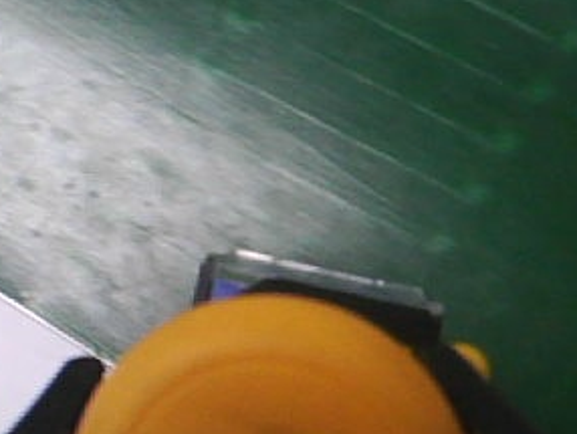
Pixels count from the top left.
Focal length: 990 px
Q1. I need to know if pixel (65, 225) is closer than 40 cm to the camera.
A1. yes

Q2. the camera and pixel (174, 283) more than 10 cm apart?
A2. yes

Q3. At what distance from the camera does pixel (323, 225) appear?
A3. approx. 24.3 cm

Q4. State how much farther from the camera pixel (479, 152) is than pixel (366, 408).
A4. approx. 15.5 cm

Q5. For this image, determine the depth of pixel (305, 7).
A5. approx. 24.5 cm

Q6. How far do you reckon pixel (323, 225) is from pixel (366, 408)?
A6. approx. 15.5 cm

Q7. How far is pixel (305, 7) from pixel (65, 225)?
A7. approx. 8.0 cm

